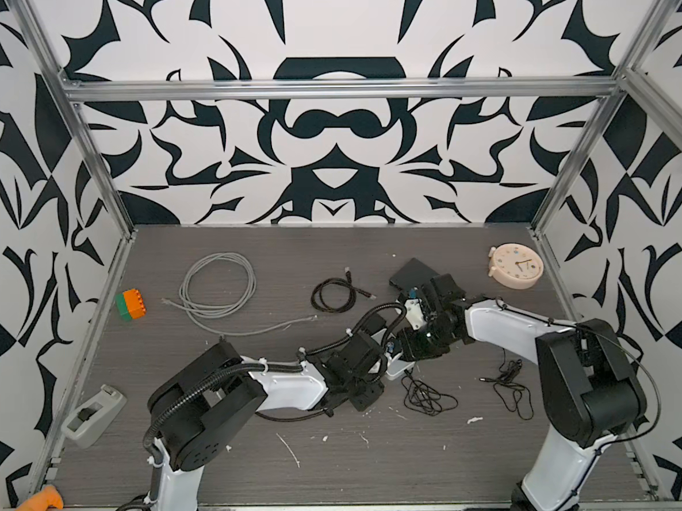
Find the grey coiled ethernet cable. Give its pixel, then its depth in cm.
(198, 311), 104.9 cm
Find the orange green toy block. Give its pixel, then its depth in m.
(130, 303), 1.055 m
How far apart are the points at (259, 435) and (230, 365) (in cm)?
38.0
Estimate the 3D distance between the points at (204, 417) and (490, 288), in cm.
84.9
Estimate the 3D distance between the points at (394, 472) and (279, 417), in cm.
24.5
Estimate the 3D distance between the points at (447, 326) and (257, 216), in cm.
70.0
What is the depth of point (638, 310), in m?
0.911
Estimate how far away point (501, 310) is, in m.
0.662
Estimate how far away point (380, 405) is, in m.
0.912
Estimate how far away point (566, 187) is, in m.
1.158
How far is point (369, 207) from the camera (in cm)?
124.9
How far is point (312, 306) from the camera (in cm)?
106.8
